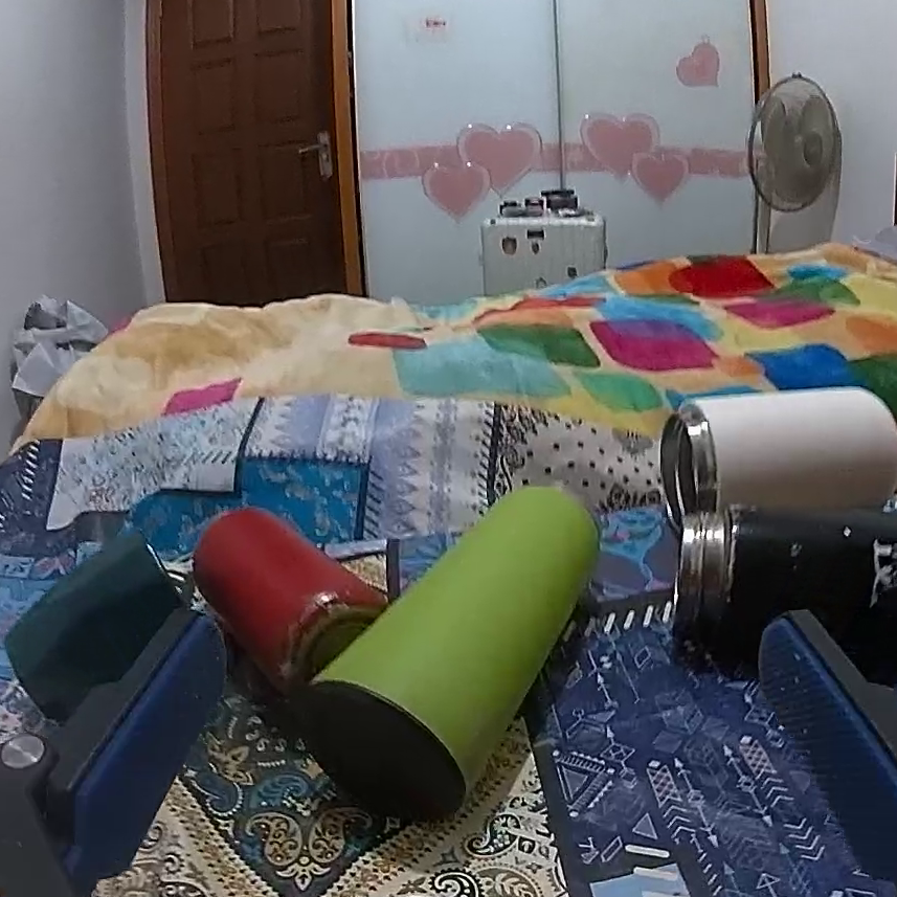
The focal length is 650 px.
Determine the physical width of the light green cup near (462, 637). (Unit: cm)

Approximately 5.9 cm.

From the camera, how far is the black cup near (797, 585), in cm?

Approximately 24.4 cm.

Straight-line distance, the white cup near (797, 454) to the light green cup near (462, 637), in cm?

Approximately 21.7 cm.

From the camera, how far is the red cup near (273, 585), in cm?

Approximately 25.3 cm.

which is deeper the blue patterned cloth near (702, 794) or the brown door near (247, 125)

The brown door.

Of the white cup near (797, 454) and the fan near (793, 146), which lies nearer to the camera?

The white cup.

